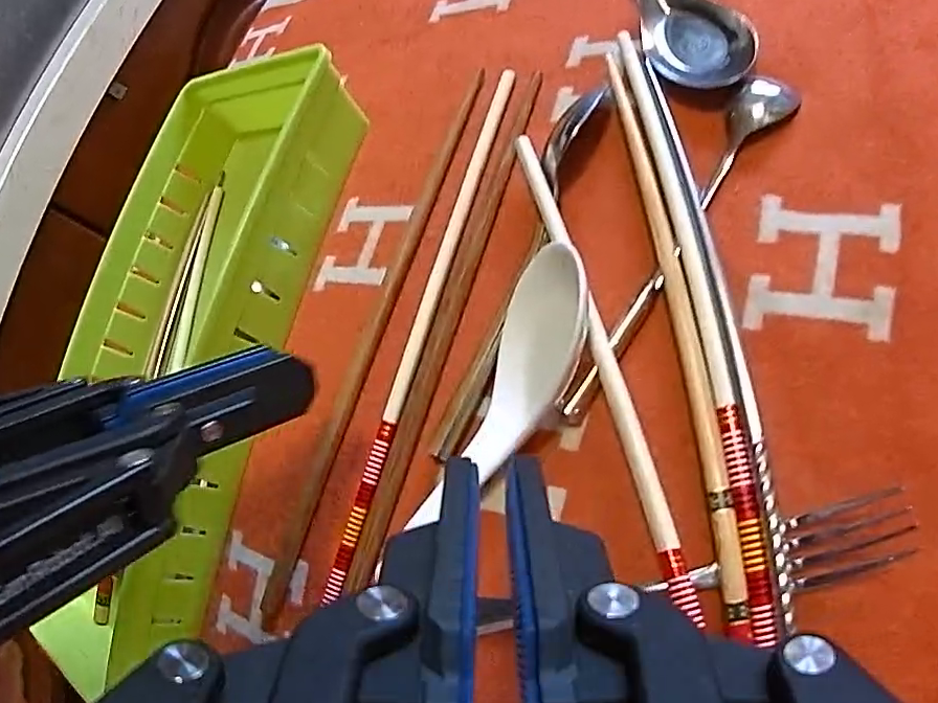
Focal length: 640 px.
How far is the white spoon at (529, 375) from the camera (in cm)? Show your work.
Physical span ≈ 6.9 cm
Edges: (500, 468), (570, 246)
Span in the image = √((570 − 500)² + (468 − 246)²) = 233 px
Distance from the camera = focal length × physical span / span in the image = 640 × 6.9 / 233 = 19.0 cm
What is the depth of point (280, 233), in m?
0.25
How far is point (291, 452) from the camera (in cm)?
24.0
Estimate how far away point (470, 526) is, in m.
0.10
